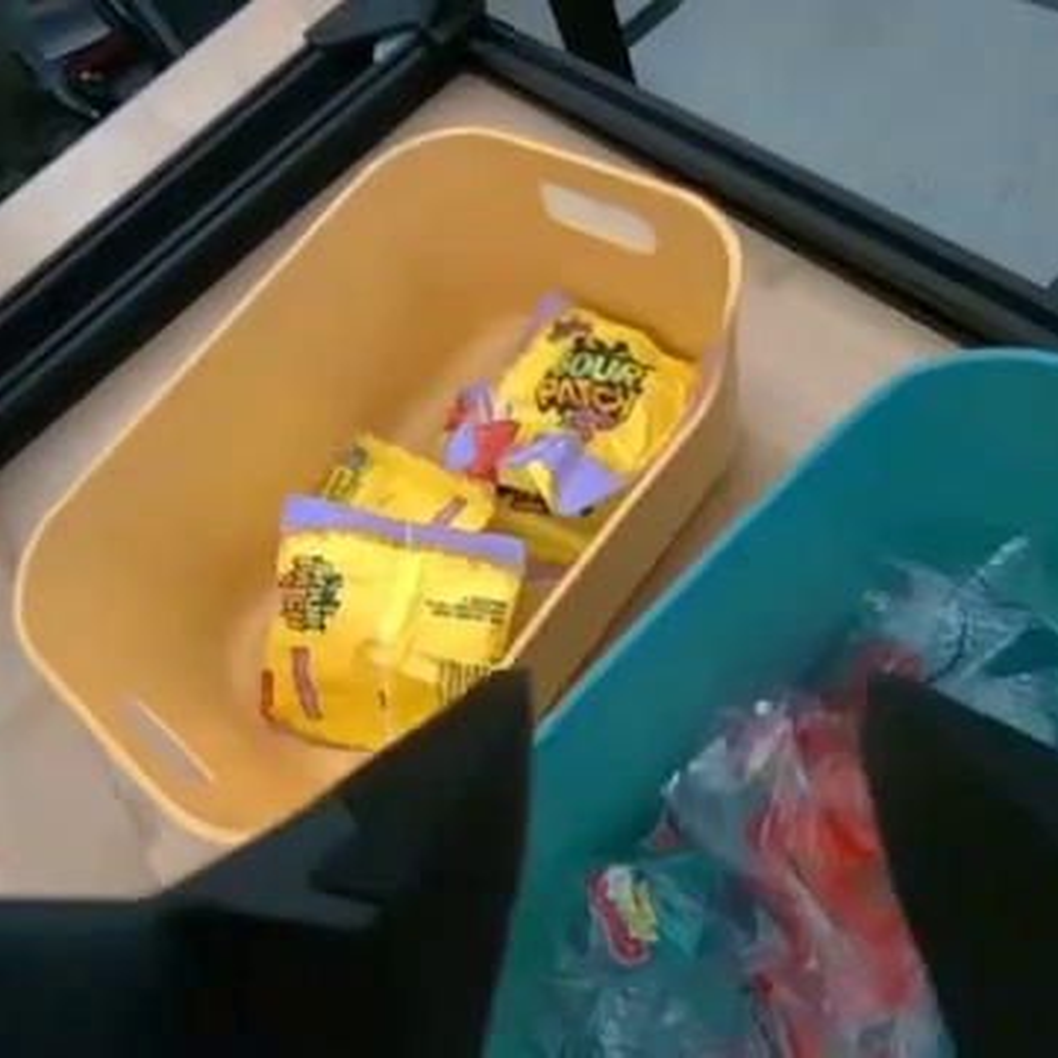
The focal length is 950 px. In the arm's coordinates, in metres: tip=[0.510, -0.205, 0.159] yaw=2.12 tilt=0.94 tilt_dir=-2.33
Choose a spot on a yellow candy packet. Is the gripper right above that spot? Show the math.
Yellow candy packet: at (592, 386)
Spot straight below the gripper: (841, 885)
Error right in the image ≈ -0.061 m
Error up in the image ≈ 0.158 m
Image right, in the arm's axes = (cos(yaw), sin(yaw)) = (cos(2.12), sin(2.12)) = (-0.522, 0.853)
Image up, in the arm's axes = (-sin(yaw), cos(yaw)) = (-0.853, -0.522)
Move = error right · image right + error up · image up = -0.061 · (-0.522, 0.853) + 0.158 · (-0.853, -0.522) = (-0.103, -0.135) m
Goal = tip + move = (0.510, -0.205) + (-0.103, -0.135) = (0.407, -0.340) m
Distance to move = √((-0.103)² + (-0.135)²) = 0.170 m
Lined up (within 0.02 m)? 0.170 ≥ 0.02, so no
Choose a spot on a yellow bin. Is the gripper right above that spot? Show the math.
Yellow bin: at (480, 221)
Spot straight below the gripper: (841, 885)
Error right in the image ≈ -0.092 m
Error up in the image ≈ 0.218 m
Image right, in the arm's axes = (cos(yaw), sin(yaw)) = (cos(2.12), sin(2.12)) = (-0.522, 0.853)
Image up, in the arm's axes = (-sin(yaw), cos(yaw)) = (-0.853, -0.522)
Move = error right · image right + error up · image up = -0.092 · (-0.522, 0.853) + 0.218 · (-0.853, -0.522) = (-0.138, -0.192) m
Goal = tip + move = (0.510, -0.205) + (-0.138, -0.192) = (0.372, -0.397) m
Distance to move = √((-0.138)² + (-0.192)²) = 0.236 m
Lined up (within 0.02 m)? 0.236 ≥ 0.02, so no
